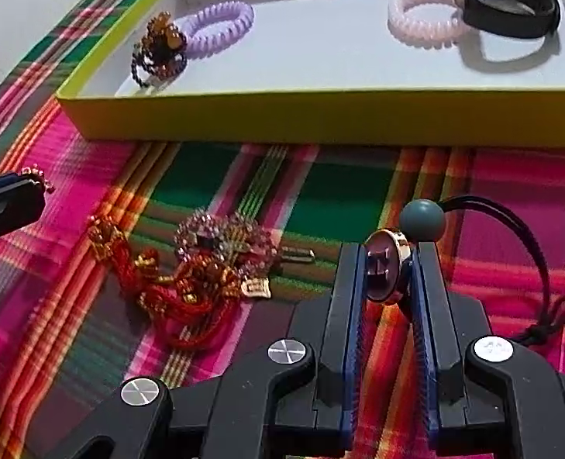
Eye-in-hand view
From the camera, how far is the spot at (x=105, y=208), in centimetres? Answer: 23.3
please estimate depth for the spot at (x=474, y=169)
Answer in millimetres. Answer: 173
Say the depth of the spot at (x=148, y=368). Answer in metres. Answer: 0.173
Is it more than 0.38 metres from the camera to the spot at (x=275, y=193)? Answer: no
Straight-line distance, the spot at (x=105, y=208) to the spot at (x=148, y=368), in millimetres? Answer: 94
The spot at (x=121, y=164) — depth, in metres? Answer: 0.248
